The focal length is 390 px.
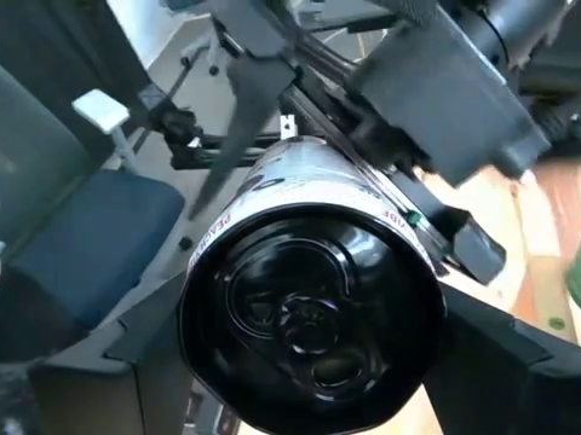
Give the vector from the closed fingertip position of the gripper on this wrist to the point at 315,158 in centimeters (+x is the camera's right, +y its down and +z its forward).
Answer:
(0.1, -3.5, 0.5)

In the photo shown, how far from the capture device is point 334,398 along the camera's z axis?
8.6 cm

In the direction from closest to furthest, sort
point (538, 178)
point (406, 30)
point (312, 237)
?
point (312, 237), point (406, 30), point (538, 178)

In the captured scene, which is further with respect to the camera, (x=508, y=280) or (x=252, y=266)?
(x=508, y=280)

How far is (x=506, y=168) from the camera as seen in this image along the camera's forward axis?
146mm

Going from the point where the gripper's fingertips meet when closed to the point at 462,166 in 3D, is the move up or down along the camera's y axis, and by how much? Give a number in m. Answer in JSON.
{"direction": "up", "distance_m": 0.037}

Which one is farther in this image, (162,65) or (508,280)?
(162,65)

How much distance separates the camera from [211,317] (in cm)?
8.3

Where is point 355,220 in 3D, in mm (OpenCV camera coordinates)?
(13, 1, 78)

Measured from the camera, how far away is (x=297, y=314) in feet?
0.268

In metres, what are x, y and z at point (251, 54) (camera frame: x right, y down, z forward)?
(-0.018, -0.073, 0.174)

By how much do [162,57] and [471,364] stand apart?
366.6cm

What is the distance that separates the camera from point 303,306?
3.20 inches

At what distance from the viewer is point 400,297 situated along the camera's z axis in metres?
0.082

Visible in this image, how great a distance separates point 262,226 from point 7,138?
1.496 m

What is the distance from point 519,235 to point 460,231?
395 mm

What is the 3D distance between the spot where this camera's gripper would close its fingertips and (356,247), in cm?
3.3

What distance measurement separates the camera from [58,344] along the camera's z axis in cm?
80.6

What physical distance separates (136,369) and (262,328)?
0.095ft

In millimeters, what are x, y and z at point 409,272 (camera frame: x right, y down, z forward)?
(24, 11, 82)

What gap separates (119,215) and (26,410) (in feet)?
4.422

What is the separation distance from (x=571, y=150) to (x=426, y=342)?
622 millimetres

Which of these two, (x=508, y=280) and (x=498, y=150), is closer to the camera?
(x=498, y=150)

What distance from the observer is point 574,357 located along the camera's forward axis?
0.063 meters

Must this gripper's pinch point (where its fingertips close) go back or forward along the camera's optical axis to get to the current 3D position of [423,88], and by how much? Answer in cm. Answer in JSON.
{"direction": "forward", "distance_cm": 3.4}

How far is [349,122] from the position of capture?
189 mm

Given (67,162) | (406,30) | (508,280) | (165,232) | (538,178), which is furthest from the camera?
(67,162)
